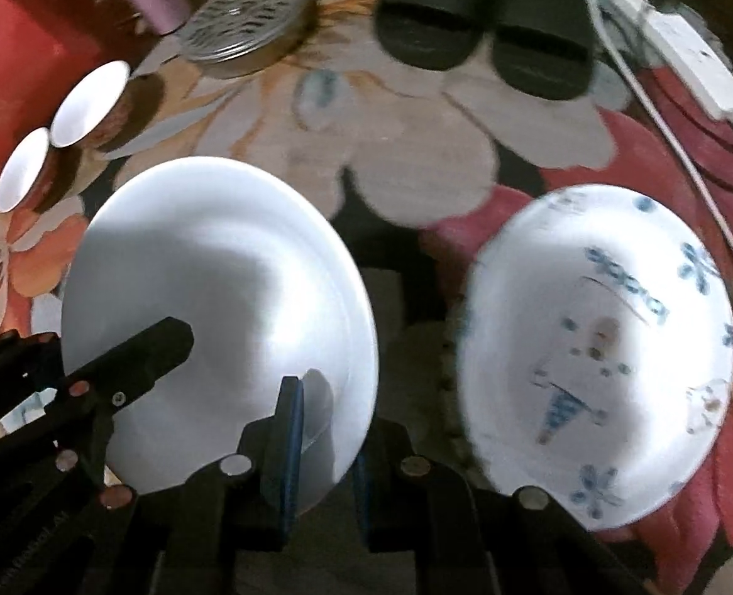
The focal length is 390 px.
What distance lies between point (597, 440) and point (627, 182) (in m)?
0.191

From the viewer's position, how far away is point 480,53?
0.930 ft

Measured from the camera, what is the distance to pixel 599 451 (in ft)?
0.620

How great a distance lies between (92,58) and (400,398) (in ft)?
1.616

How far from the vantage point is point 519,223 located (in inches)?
7.30

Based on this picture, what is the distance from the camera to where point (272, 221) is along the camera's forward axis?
0.366ft

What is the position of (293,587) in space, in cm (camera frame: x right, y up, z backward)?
(-4.5, -20.6, -21.5)

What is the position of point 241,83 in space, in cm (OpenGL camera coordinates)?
(-11.3, 20.5, -31.4)

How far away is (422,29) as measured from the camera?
276mm

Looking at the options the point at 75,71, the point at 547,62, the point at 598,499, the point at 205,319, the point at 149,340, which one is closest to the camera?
the point at 149,340

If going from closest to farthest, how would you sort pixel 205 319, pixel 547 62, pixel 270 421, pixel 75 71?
pixel 270 421
pixel 205 319
pixel 547 62
pixel 75 71

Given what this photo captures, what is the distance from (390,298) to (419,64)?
0.664ft

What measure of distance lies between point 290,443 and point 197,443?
0.067 meters

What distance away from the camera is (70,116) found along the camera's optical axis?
0.306 meters

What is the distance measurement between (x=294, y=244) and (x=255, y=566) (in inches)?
9.56

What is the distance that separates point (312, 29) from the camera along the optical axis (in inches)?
12.52

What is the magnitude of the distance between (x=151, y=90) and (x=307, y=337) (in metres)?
0.388

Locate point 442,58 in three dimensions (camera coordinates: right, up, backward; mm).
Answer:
(69, 197, -273)

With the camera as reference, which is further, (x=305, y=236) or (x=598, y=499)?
(x=598, y=499)

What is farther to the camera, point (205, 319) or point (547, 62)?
point (547, 62)

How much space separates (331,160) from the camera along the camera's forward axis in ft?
0.918

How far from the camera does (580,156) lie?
0.828 ft

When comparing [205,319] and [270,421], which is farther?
[205,319]
